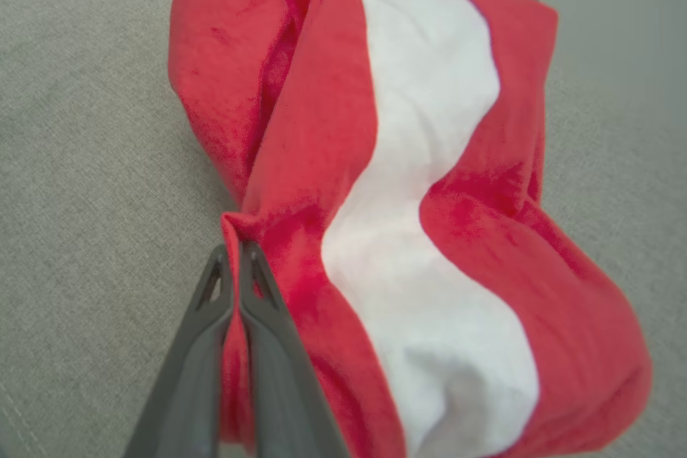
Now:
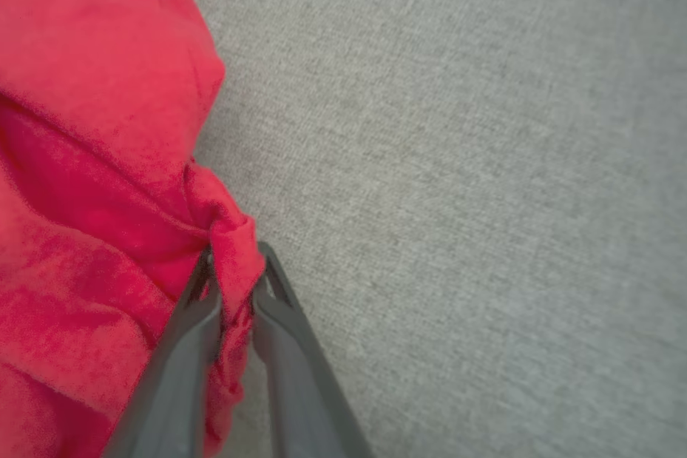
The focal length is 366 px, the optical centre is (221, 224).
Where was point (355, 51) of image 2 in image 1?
hidden
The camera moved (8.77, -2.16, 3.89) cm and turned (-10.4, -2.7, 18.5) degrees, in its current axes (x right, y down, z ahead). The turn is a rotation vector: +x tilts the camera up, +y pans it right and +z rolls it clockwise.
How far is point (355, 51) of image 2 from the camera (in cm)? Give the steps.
Match in image 1: hidden, so can't triangulate
Estimated depth ~ 12.9 cm
